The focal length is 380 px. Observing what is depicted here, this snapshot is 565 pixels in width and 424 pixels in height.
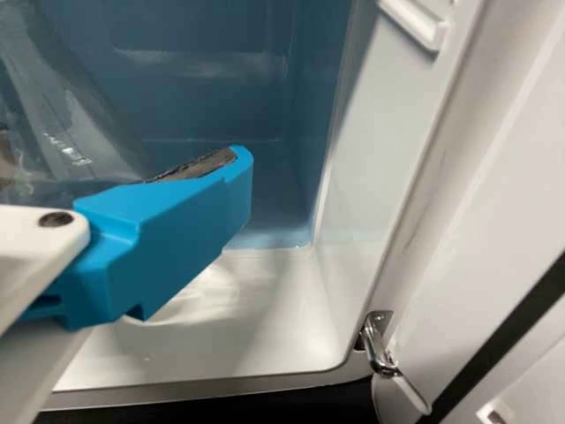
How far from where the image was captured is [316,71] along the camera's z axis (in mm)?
222

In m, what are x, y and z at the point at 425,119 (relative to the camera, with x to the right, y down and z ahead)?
(0.041, -0.026, 0.108)

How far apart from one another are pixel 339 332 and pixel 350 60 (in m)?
0.13

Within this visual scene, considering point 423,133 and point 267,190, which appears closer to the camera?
point 423,133

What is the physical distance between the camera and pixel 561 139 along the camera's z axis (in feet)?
0.28

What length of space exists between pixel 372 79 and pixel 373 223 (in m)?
0.06

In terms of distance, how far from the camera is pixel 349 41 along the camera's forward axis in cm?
16.5

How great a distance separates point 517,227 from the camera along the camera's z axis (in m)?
0.10

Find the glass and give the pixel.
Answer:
(44, 133)

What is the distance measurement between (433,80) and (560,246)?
51 millimetres

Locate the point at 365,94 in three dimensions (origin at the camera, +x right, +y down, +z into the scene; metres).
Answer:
(0.034, -0.047, 0.153)

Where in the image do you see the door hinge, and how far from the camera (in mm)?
[382,349], 171 mm

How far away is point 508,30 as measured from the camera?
0.09 m

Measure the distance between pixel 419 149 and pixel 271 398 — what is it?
16.2cm

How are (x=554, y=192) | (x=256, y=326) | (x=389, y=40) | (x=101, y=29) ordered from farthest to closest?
(x=101, y=29) > (x=256, y=326) > (x=389, y=40) > (x=554, y=192)

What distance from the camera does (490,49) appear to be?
0.09 metres

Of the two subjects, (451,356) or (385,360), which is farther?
(385,360)

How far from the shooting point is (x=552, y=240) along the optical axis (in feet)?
0.31

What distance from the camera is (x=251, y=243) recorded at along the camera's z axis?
25.4 cm
